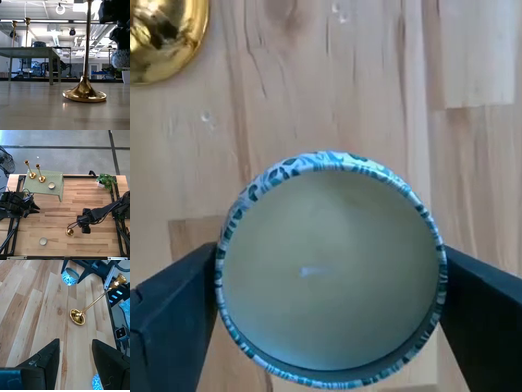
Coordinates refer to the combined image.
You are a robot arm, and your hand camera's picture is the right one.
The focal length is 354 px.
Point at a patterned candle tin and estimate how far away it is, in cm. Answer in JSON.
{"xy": [329, 268], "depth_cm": 9.4}
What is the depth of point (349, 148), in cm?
17.5
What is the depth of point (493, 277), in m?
0.081
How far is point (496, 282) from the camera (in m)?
0.077
